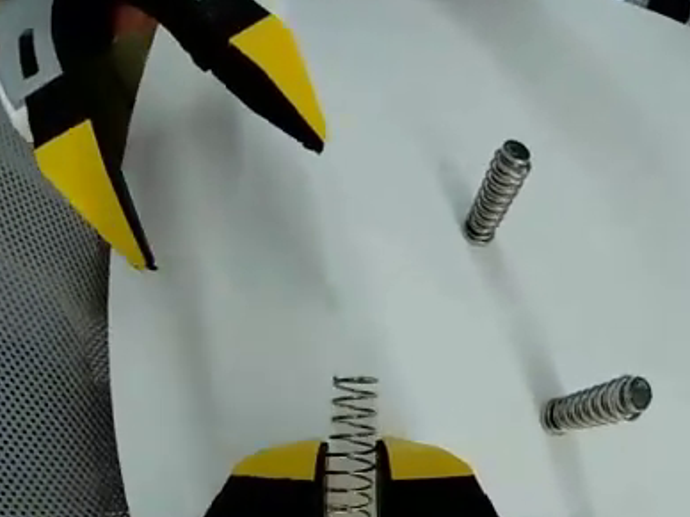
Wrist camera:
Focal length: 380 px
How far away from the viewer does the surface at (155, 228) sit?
Roughly 18.7 cm.
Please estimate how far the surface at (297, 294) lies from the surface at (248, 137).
Roughly 11.1 cm.
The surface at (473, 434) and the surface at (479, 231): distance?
Roughly 9.2 cm.
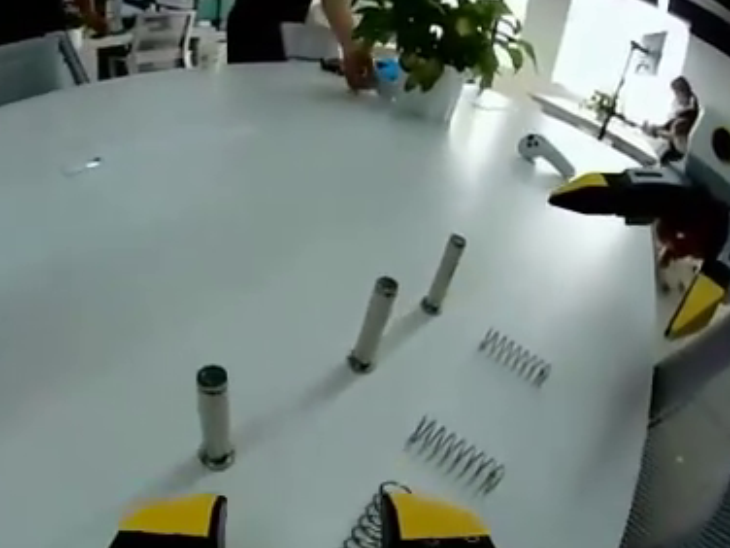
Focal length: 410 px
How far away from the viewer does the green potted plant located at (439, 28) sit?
Roughly 68.6 cm.
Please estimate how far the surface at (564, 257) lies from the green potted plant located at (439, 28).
Roughly 53.0 cm.
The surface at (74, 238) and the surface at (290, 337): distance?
Roughly 20.3 cm.
